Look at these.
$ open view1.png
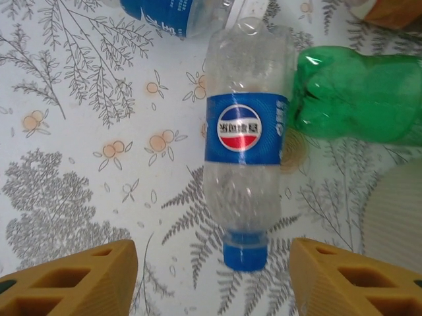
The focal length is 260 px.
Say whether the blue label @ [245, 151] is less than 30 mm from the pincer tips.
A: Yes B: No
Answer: B
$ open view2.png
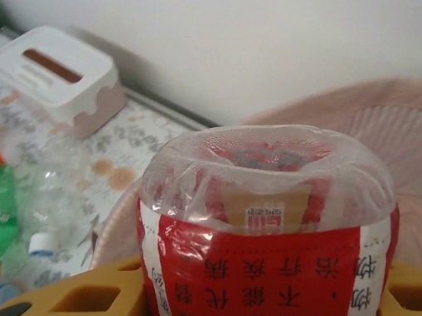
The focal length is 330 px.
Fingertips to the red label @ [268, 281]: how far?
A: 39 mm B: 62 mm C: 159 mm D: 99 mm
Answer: A
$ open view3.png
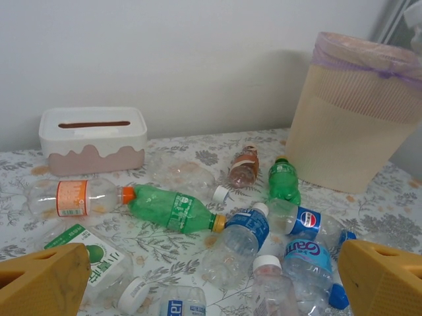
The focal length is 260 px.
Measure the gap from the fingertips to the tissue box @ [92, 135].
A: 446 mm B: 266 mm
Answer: A
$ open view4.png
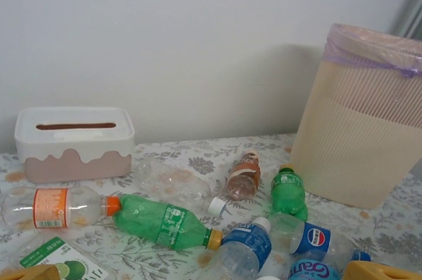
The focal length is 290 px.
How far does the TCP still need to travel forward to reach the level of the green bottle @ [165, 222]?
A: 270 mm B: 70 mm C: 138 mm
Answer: A
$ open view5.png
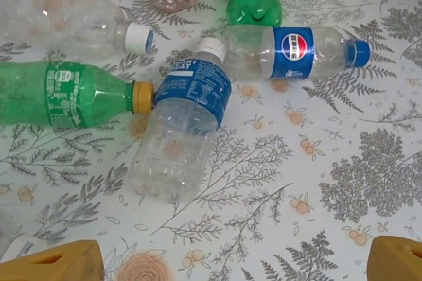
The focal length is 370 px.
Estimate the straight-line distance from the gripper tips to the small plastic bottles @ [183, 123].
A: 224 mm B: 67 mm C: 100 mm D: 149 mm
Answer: A
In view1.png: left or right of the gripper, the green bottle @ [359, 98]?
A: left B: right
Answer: B
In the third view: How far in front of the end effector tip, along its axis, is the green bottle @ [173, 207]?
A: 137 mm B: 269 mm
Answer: B
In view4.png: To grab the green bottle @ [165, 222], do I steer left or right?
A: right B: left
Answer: B
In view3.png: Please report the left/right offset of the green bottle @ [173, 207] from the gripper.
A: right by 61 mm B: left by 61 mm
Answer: B
